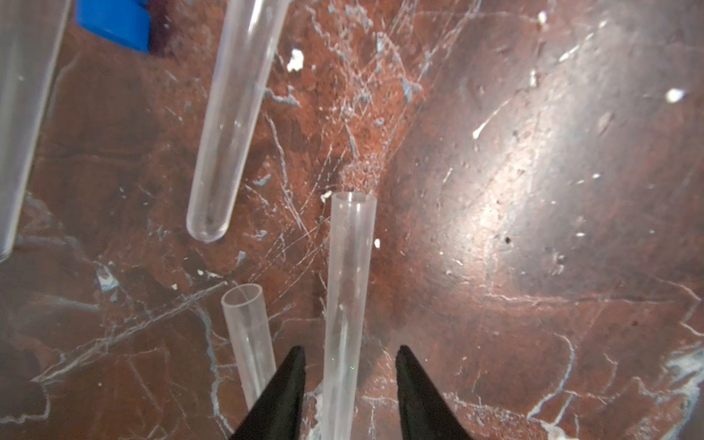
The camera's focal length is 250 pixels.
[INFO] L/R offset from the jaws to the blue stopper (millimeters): left by 66
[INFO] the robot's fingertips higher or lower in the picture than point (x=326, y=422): higher
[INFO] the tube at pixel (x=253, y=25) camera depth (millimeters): 76
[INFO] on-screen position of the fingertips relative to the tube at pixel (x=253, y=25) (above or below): below
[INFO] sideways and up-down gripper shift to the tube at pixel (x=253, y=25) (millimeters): left by 30, up by 103
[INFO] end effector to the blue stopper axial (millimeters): 23
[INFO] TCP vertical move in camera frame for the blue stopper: up
